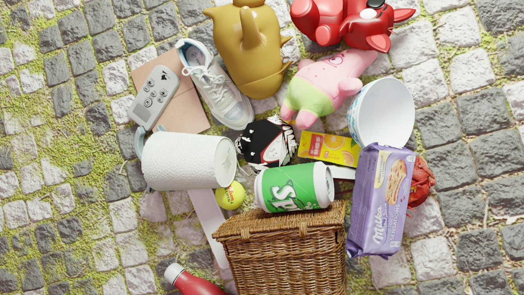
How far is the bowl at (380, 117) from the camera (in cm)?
70.9
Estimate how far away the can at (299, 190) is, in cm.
72.5
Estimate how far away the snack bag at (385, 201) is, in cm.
65.1
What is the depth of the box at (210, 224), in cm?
85.5
